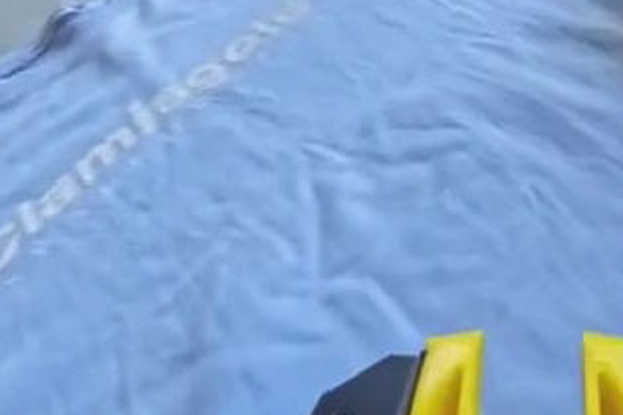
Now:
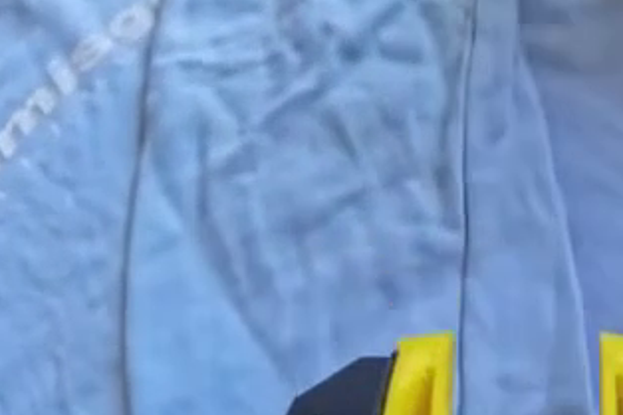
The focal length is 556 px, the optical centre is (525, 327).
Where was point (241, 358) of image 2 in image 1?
[298, 368]
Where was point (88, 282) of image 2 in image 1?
[158, 292]
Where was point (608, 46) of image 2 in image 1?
out of view
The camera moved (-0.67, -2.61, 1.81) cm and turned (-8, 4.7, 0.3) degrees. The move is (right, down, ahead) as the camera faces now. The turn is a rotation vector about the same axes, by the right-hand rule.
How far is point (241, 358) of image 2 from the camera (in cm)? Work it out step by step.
Match in image 1: (298, 368)
Lens distortion: too large to triangulate
Estimated depth ≈ 18.9 cm
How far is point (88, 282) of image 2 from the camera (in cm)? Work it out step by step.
Match in image 1: (158, 292)
Lens distortion: too large to triangulate
Estimated depth ≈ 19.1 cm
